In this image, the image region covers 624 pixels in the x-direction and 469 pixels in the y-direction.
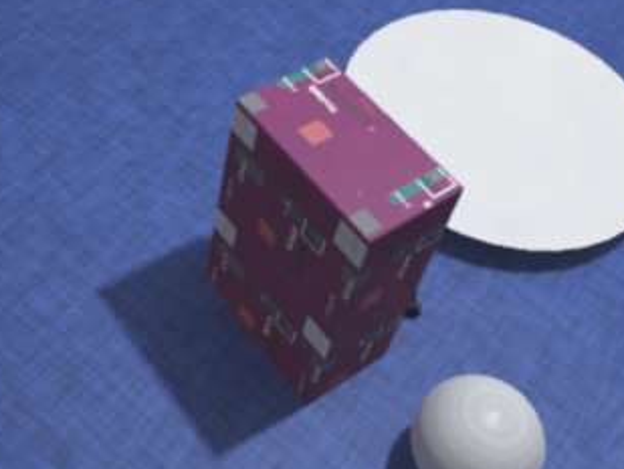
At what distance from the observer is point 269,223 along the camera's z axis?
49.8 centimetres

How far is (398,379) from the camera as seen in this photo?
581 mm

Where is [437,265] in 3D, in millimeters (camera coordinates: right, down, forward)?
(78, 19, 634)

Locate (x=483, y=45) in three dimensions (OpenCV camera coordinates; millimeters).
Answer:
(130, -144, 747)

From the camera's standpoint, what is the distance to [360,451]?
0.551 meters

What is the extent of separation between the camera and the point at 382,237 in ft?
1.438

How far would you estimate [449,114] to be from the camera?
2.330 feet

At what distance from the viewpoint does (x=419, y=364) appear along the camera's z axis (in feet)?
1.934

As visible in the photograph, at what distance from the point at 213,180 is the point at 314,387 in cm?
16.8

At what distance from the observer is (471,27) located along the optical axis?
2.453 ft

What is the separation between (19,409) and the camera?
1.722ft

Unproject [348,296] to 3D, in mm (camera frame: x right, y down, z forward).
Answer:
(17, 28, 468)

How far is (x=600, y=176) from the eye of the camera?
69.3cm
